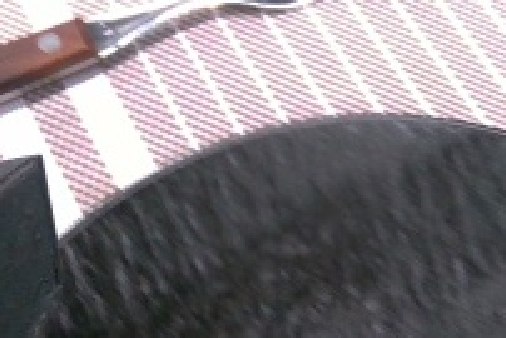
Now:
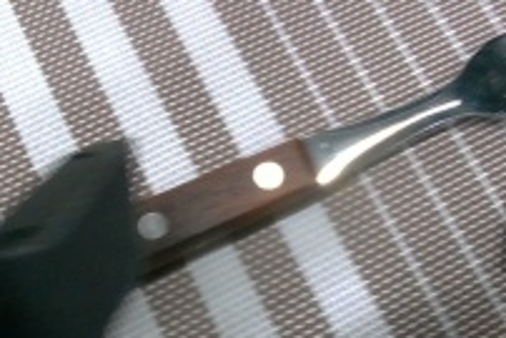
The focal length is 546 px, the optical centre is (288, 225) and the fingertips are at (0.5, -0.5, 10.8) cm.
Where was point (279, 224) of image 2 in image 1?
[68, 90]
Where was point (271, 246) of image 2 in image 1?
[60, 107]
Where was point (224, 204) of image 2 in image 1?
[11, 65]
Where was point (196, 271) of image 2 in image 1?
out of view
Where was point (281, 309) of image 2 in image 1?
[63, 153]
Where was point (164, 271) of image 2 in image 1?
out of view
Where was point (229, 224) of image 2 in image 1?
[14, 82]
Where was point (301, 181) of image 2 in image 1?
[76, 45]
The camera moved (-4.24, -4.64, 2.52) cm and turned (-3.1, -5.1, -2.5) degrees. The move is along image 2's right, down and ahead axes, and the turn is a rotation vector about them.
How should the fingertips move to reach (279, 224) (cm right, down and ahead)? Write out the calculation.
Match in image 1: (68, 90)
Lens distortion: small
Corrected for the turn = (68, 90) rotated by (3.1, 5.1, 2.5) degrees = (126, 55)
Parallax in y = 55 − 224 = -169 px
Pixels from centre = 55 − 225 = -170 px
Depth = (focal length × move down − pixels from centre × move ahead) ÷ parallax = (546 × (-4.64) − (-170) × 2.52) ÷ (-169) = (-2533.44 − (-428.4)) ÷ (-169) = -2105.04 ÷ (-169) = 12.5 cm
Right of the camera = (x − centre x) × depth ÷ focal length = (279 − 288) × 12.5 ÷ 546 = -0.2 cm
Down from the camera = (y − centre y) × depth ÷ focal length = (224 − 225) × 12.5 ÷ 546 = 0.0 cm
Offset = (right, down, depth) − fingertips = (-0.2, 0.0, 12.5) − (0.5, -0.5, 10.8) = (-0.7, 0.5, 1.7) cm
Between the fingers? maybe
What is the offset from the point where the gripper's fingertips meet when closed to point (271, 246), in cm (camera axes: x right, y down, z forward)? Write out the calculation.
Match in image 1: (60, 107)
Lens distortion: small
Corrected for the turn = (60, 107) rotated by (3.1, 5.1, 2.5) degrees = (118, 71)
Parallax in y = 71 − 246 = -175 px
Pixels from centre = 71 − 225 = -154 px
Depth = (focal length × move down − pixels from centre × move ahead) ÷ parallax = (546 × (-4.64) − (-154) × 2.52) ÷ (-175) = (-2533.44 − (-388.08)) ÷ (-175) = -2145.36 ÷ (-175) = 12.3 cm
Right of the camera = (x − centre x) × depth ÷ focal length = (271 − 288) × 12.3 ÷ 546 = -0.4 cm
Down from the camera = (y − centre y) × depth ÷ focal length = (246 − 225) × 12.3 ÷ 546 = 0.5 cm
Offset = (right, down, depth) − fingertips = (-0.4, 0.5, 12.3) − (0.5, -0.5, 10.8) = (-0.9, 1.0, 1.5) cm
Between the fingers? maybe
